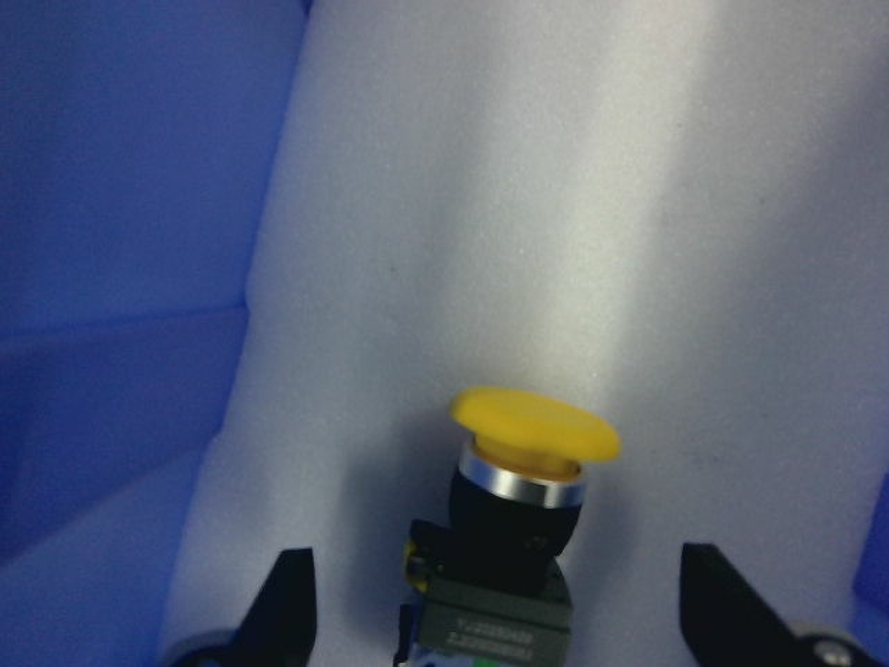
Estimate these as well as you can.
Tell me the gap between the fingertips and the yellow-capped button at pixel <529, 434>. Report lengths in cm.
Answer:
3.6 centimetres
